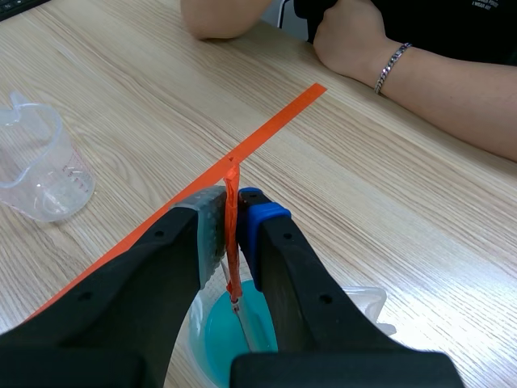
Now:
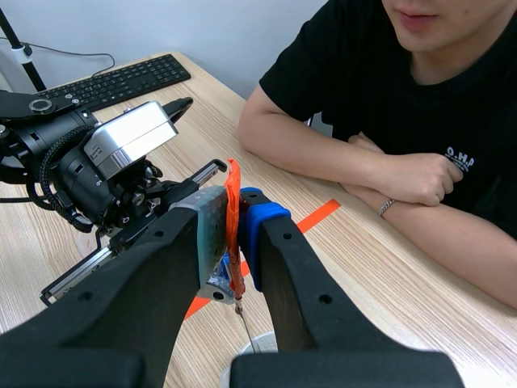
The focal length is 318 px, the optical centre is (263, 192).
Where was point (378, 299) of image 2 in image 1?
[388, 193]
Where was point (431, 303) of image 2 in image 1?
[457, 189]
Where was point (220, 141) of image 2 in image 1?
[164, 36]
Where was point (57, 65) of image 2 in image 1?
out of view
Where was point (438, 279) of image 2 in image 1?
[462, 159]
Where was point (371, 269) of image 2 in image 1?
[375, 158]
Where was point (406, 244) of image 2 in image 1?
[416, 123]
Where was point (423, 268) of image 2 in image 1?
[442, 149]
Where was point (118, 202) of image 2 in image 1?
out of view
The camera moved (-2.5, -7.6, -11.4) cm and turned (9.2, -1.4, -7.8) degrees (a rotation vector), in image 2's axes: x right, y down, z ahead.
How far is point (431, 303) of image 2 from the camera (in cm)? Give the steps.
Match in image 1: (457, 189)
Lens distortion: small
Corrected for the turn = (457, 189) rotated by (-9.2, 1.4, 7.8) degrees = (467, 269)
Shift in x = 467 - 431 = 36 px
Pixels from centre = 467 - 263 = 204 px
Depth = (focal length * move right - pixels from centre * move ahead) / shift = (318 * (-2.5) - 204 * (-11.4)) / 36 = (-795 - (-2325.6)) / 36 = 1530.6 / 36 = 42.5 cm
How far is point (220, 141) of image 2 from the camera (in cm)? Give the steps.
Match in image 1: (164, 36)
Lens distortion: small
Corrected for the turn = (164, 36) rotated by (-9.2, 1.4, 7.8) degrees = (196, 85)
Shift in y = 85 - 141 = -56 px
Pixels from centre = 85 - 192 = -107 px
Depth = (focal length * move down - pixels from centre * move ahead) / shift = (318 * (-7.6) - (-107) * (-11.4)) / (-56) = (-2416.8 - 1219.8) / (-56) = -3636.6 / (-56) = 64.9 cm
